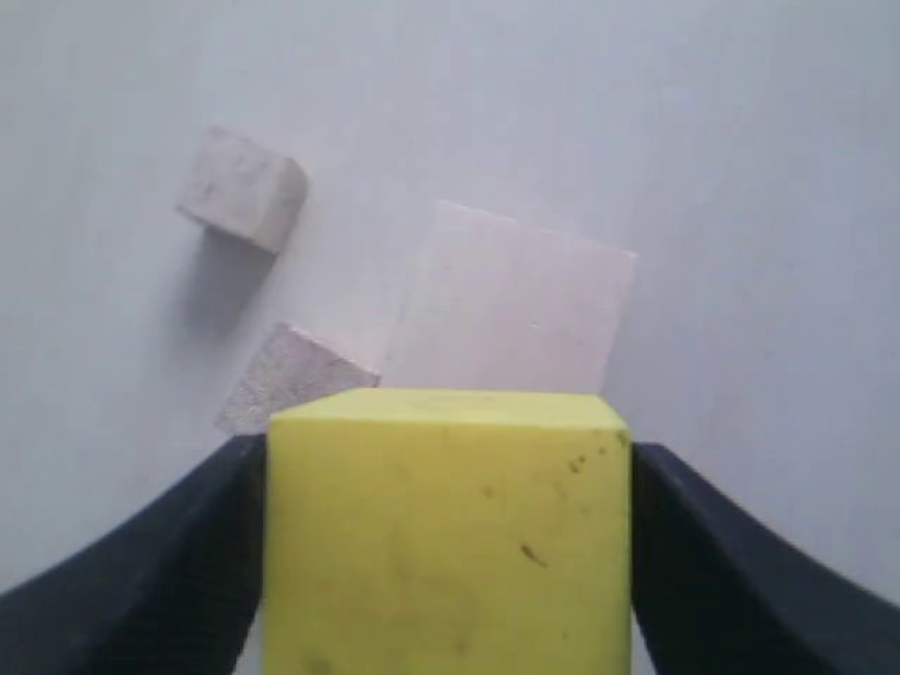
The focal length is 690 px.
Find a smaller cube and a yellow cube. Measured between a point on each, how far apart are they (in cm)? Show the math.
Smaller cube: pixel (245, 190), depth ~ 30.2 cm
Yellow cube: pixel (447, 528), depth ~ 9.2 cm
Gap across the image ~ 11.8 cm
Depth gap = 30.2 - 9.2 = 21.0 cm
Total distance = sqrt(gap across the image**2 + depth gap**2) = sqrt(11.8**2 + 21.0**2) = 24.1 cm
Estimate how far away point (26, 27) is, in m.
0.35
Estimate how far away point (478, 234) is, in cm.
26.0
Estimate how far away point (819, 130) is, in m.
0.34
